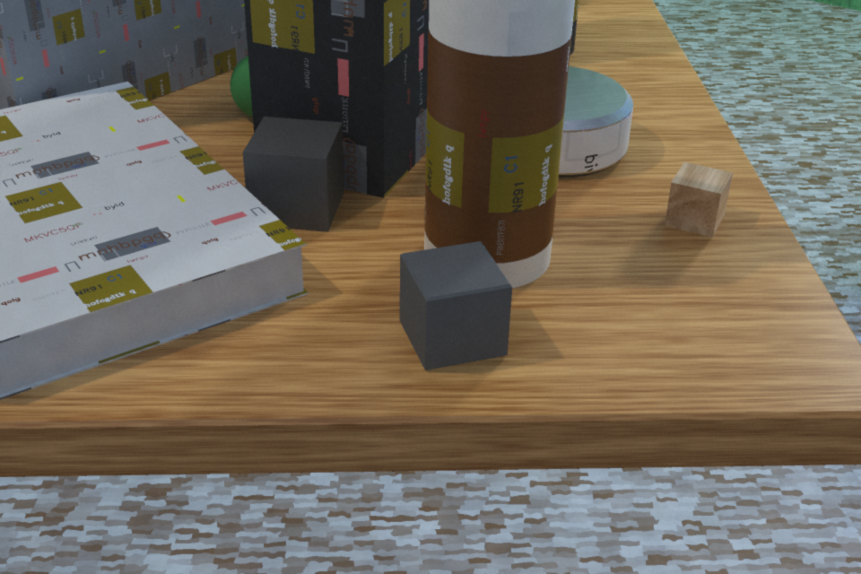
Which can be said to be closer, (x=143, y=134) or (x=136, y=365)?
(x=136, y=365)

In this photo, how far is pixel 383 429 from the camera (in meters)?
0.45

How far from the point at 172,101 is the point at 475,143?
0.28 meters

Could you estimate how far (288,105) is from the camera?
0.59m

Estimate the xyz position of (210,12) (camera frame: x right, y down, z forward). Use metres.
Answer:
(-0.139, -0.174, 0.707)

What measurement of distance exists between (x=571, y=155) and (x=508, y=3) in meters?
0.17

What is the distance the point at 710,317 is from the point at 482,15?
0.17 meters

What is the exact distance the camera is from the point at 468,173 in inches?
19.61

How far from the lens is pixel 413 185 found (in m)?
0.61

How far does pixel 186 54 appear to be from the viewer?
705 millimetres

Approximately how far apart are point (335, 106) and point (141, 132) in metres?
0.11

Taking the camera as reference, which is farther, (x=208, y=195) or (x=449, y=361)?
(x=208, y=195)

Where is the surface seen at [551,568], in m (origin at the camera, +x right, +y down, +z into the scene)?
(0.172, 0.402, 1.598)

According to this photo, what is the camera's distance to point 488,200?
50.3cm

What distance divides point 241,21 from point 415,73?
183 mm

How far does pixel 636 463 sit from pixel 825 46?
3.13 metres

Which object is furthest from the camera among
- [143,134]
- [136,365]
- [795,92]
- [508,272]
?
[795,92]

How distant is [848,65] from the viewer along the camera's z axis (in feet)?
10.41

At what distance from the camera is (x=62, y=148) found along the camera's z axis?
0.58 m

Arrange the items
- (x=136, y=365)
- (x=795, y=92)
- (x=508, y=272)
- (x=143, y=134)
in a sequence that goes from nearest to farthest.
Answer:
1. (x=136, y=365)
2. (x=508, y=272)
3. (x=143, y=134)
4. (x=795, y=92)

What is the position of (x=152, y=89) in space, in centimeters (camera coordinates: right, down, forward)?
(-17.3, -12.3, 69.5)

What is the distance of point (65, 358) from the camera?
467 millimetres

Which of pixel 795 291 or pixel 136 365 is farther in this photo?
pixel 795 291
